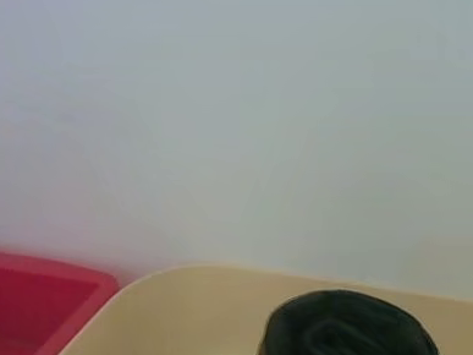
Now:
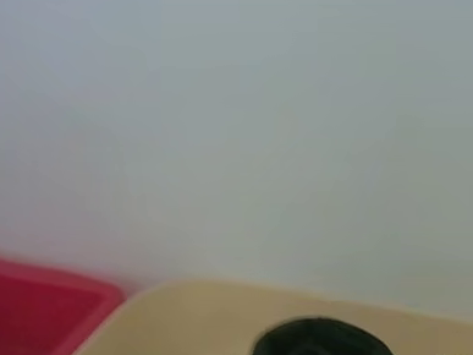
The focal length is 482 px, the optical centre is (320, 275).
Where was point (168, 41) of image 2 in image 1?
[159, 6]
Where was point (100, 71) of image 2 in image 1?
[87, 42]
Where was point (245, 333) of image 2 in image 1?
[246, 321]
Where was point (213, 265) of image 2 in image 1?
[212, 249]
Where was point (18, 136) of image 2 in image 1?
[1, 116]
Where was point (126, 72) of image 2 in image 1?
[115, 43]
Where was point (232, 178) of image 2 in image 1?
[231, 155]
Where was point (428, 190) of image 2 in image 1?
[439, 163]
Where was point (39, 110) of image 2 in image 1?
[22, 87]
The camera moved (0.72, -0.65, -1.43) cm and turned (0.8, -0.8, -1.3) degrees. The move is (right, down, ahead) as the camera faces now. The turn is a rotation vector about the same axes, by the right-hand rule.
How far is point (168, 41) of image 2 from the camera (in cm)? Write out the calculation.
In image 1: (159, 6)
Lens distortion: small
With the camera's turn undone = (159, 6) rotated by (-0.8, 0.8, 1.3) degrees = (174, 12)
Parallax in y = 12 - 41 = -29 px
Pixels from centre = 12 - 275 = -263 px
Depth = (focal length * move down - pixels from centre * move ahead) / parallax = (482 * (-0.65) - (-263) * (-1.43)) / (-29) = (-313.3 - 376.09) / (-29) = -689.39 / (-29) = 23.8 cm
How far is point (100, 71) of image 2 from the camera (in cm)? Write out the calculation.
In image 1: (87, 42)
Lens distortion: small
With the camera's turn undone = (87, 42) rotated by (-0.8, 0.8, 1.3) degrees = (102, 47)
Parallax in y = 47 - 71 = -24 px
Pixels from centre = 47 - 275 = -228 px
Depth = (focal length * move down - pixels from centre * move ahead) / parallax = (482 * (-0.65) - (-228) * (-1.43)) / (-24) = (-313.3 - 326.04) / (-24) = -639.34 / (-24) = 26.6 cm
